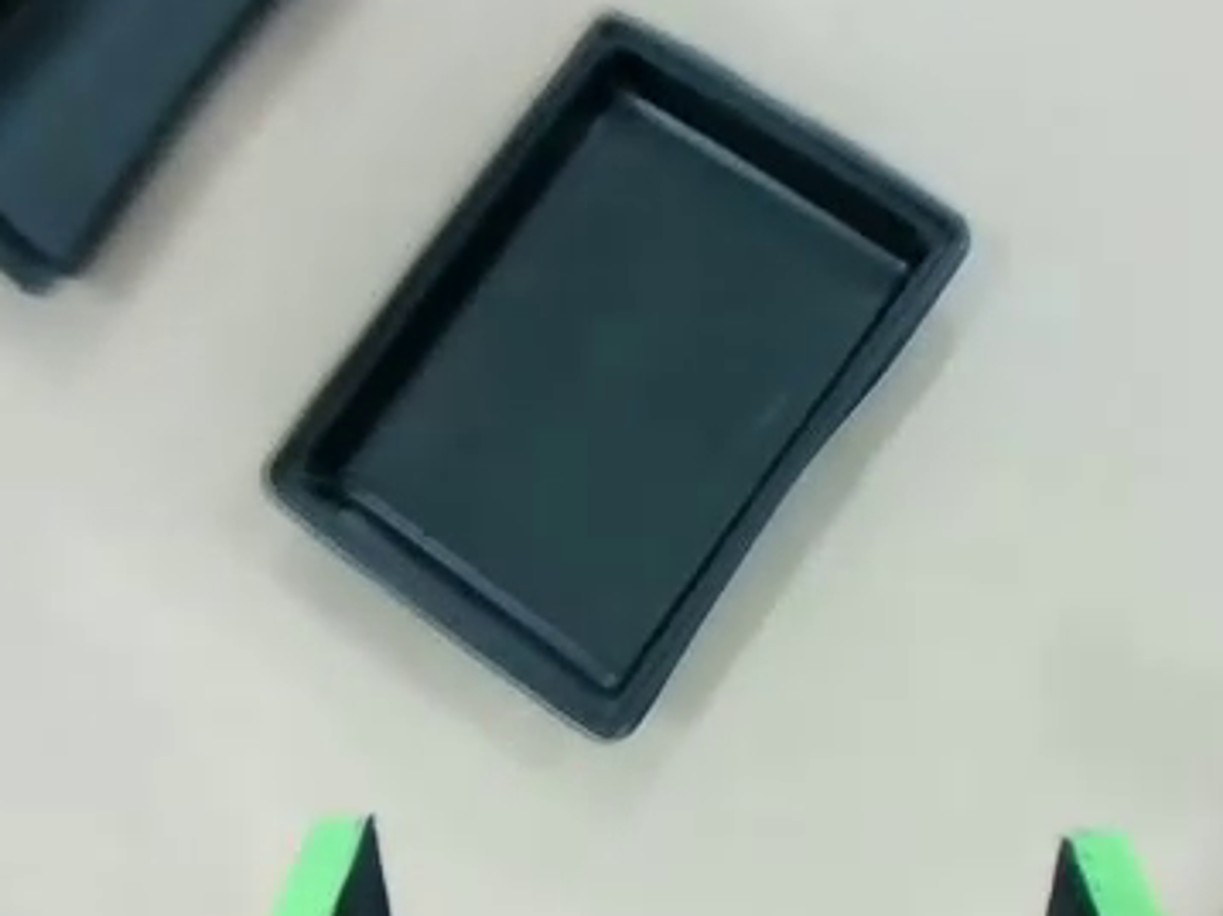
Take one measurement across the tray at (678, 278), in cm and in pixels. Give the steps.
Actual size ≈ 18.8 cm
Edges: (435, 620), (790, 114)
Apparent size = √((790 − 435)² + (620 − 114)²) = 618 px
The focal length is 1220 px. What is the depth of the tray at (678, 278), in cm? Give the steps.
Depth = focal length × actual size ÷ apparent size = 1220 × 18.8 ÷ 618 = 37.1 cm
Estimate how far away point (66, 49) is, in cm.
41.4
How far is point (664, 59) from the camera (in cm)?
36.8
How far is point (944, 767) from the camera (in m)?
0.369
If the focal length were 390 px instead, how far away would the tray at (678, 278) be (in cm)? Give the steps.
Depth = focal length × actual size ÷ apparent size = 390 × 18.8 ÷ 618 = 11.9 cm
